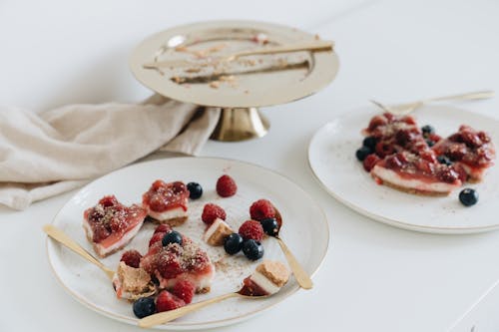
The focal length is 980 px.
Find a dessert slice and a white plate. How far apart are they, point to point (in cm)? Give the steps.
Dessert slice: at (416, 173), depth ≈ 99.1 cm
White plate: at (237, 213), depth ≈ 96.9 cm
Difference across the image ≈ 18.5 cm
Depth difference = 99.1 - 96.9 = 2.2 cm
Distance = √(difference across the image² + depth difference²) = √(18.5² + 2.2²) = 18.6 cm
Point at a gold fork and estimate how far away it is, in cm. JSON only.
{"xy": [437, 99], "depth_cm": 115.8}
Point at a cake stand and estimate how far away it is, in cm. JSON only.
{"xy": [232, 77], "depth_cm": 107.0}
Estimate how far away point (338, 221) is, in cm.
97.2
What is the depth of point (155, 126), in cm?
106.6
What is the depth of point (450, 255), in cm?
93.1
